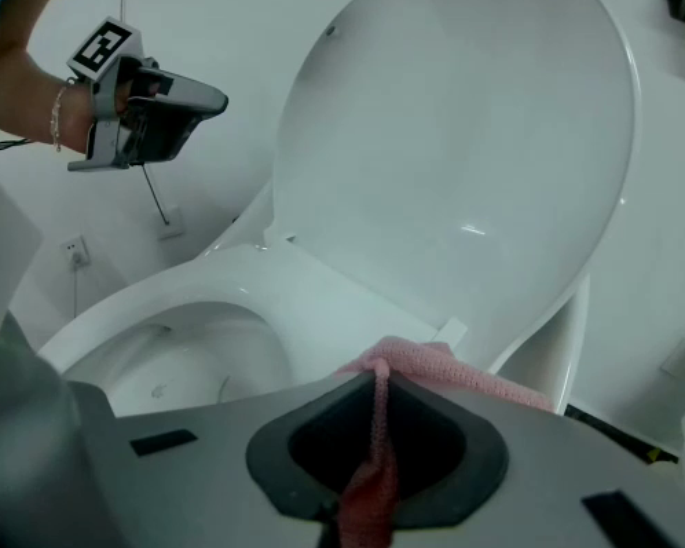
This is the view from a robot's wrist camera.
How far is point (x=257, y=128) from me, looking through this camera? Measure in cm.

Estimated at 67.2 centimeters.

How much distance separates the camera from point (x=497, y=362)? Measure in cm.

The camera is 9.3 centimeters from point (x=497, y=362).

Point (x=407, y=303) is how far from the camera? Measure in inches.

6.4 inches or so.

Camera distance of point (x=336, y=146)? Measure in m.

About 0.202 meters from the camera.

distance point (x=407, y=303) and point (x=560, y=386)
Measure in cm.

Just about 11.7 centimeters.

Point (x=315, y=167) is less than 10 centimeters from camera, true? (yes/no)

no

